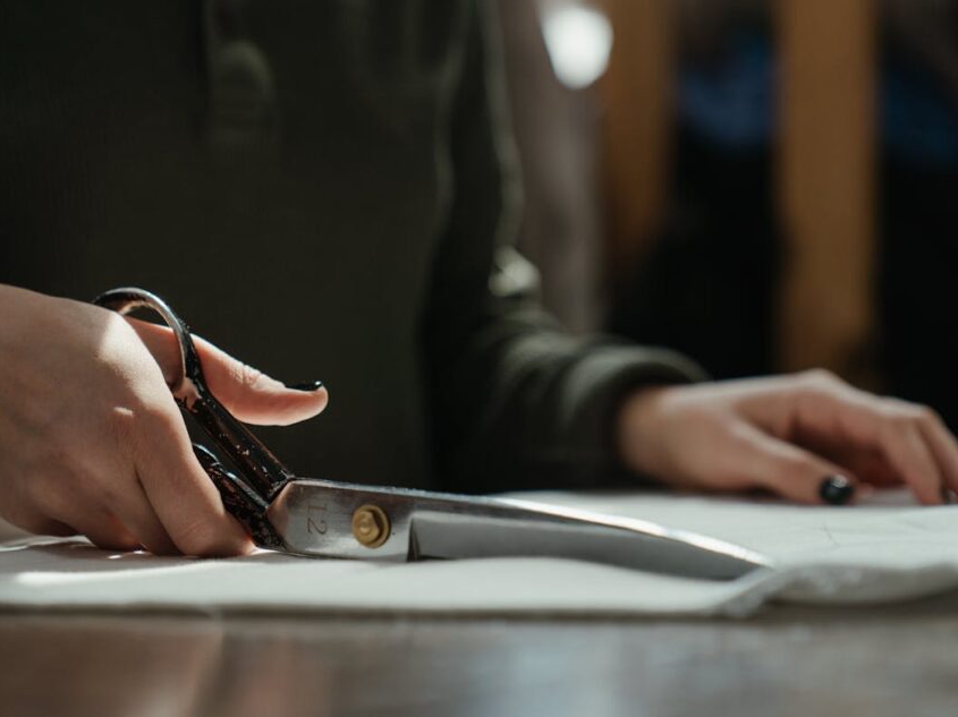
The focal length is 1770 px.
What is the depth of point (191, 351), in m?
0.74
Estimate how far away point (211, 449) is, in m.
0.74
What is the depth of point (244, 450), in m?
0.73
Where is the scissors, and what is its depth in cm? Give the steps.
Position in the image: (410, 511)
Edge pixels: (94, 301), (768, 566)
Size in pixels = √((768 - 94)² + (566 - 301)²) = 724 px
Physical size ≈ 28.5 cm
Distance = focal length × physical size / size in pixels = 1770 × 28.5 / 724 = 69.7 cm
